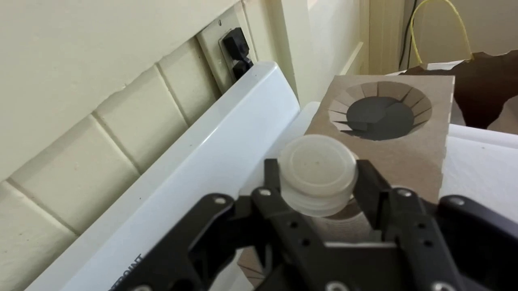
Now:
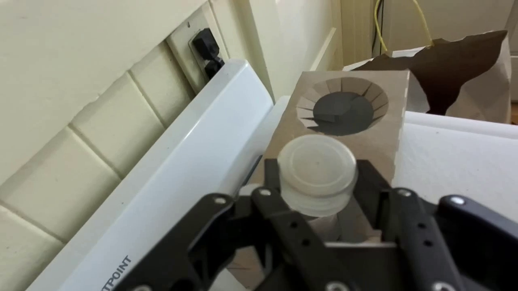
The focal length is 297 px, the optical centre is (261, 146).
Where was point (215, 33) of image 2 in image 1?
[245, 33]
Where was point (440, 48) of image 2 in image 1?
[480, 62]
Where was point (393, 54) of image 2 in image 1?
[428, 66]
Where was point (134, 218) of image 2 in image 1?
[150, 215]
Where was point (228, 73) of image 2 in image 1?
[256, 75]
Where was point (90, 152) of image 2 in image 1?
[112, 144]
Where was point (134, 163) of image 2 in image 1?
[154, 159]
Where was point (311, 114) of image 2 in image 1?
[344, 118]
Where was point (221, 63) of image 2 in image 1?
[250, 64]
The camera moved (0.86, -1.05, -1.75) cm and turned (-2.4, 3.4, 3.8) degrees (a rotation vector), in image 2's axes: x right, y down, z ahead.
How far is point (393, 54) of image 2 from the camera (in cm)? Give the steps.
Match in image 1: (428, 66)
Lens distortion: small
Corrected for the turn = (428, 66) rotated by (2.4, -3.4, -3.8) degrees = (402, 45)
Parallax in x = 402 - 393 = 9 px, too small to triangulate
Estimated depth ~ 55.9 cm
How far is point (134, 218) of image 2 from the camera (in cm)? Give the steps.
Match in image 1: (150, 215)
Lens distortion: small
Corrected for the turn = (150, 215) rotated by (2.4, -3.4, -3.8) degrees = (135, 211)
Parallax in y = 211 - 218 = -7 px, too small to triangulate
Estimated depth ~ 29.0 cm
